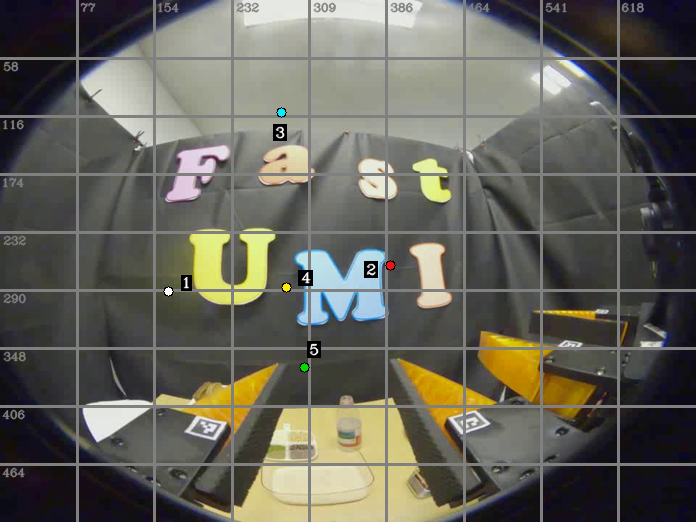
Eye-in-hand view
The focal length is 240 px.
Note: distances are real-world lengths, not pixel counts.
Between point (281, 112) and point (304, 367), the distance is 107 in.
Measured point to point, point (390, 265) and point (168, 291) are 37 in apart.
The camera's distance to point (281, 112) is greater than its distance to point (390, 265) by 41 in.
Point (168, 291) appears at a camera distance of 29 in.
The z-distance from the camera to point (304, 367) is 32 in.
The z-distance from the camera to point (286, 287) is 34 in.
